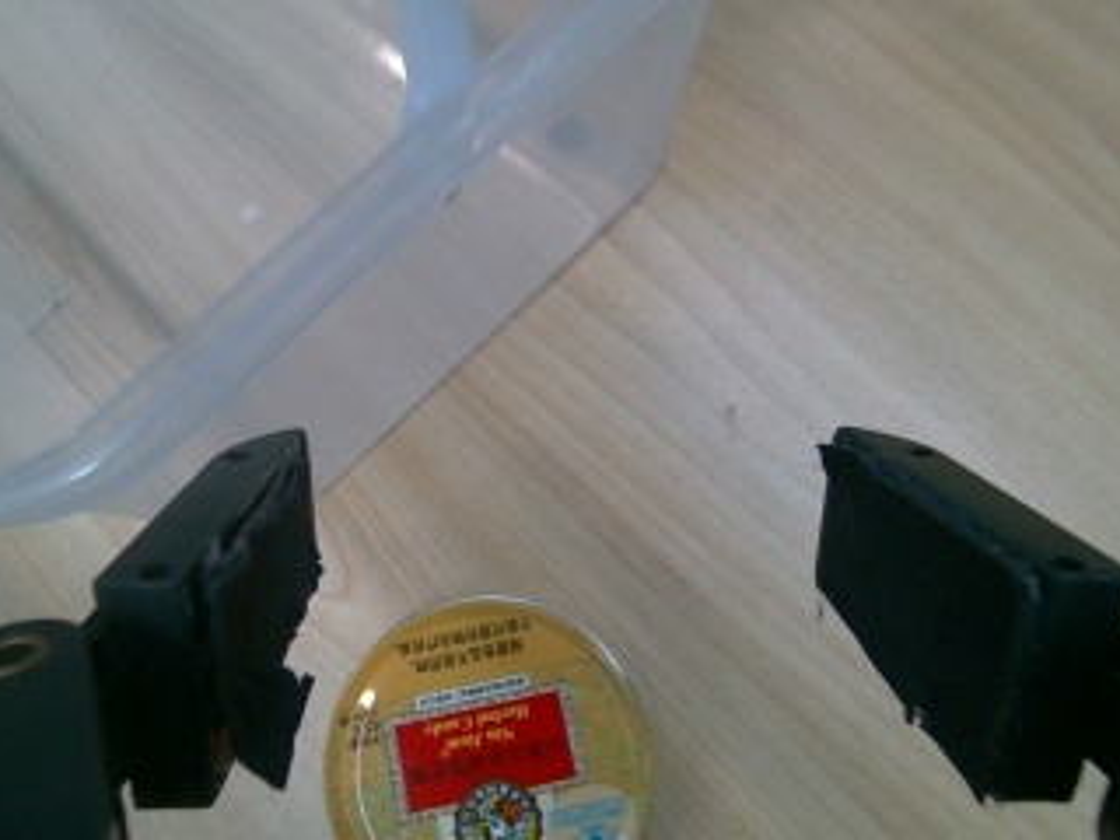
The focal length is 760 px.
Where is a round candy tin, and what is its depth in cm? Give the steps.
Pixel: (491, 733)
Edges: (334, 719), (642, 719)
Size in the image = 642 − 334 = 308 px
Actual size ≈ 6.5 cm
Depth = focal length × actual size ÷ size in the image = 760 × 6.5 ÷ 308 = 16.0 cm
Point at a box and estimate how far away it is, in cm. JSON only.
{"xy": [155, 225], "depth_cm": 21.8}
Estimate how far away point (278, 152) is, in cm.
22.1
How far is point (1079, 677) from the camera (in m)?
0.065
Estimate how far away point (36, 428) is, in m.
0.205
